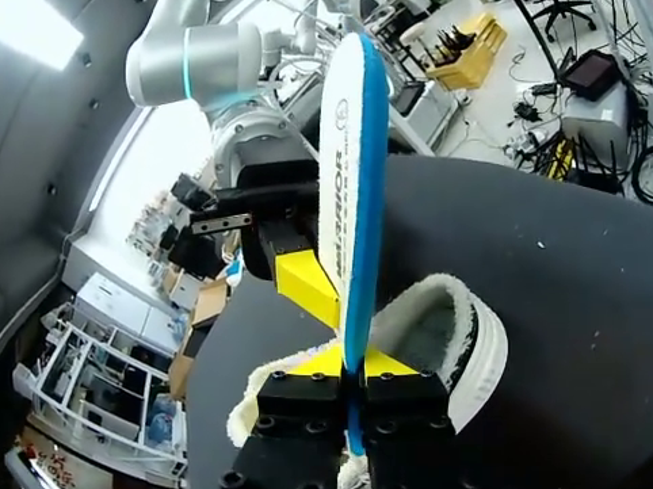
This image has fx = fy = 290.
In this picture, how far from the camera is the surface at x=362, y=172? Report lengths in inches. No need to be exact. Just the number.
3
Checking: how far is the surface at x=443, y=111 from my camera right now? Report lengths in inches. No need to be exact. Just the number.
61
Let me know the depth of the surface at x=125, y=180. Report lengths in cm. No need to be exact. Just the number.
374
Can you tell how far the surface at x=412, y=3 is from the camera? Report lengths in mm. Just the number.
3902
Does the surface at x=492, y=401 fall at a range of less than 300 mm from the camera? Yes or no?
Yes
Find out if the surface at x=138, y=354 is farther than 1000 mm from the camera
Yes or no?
Yes
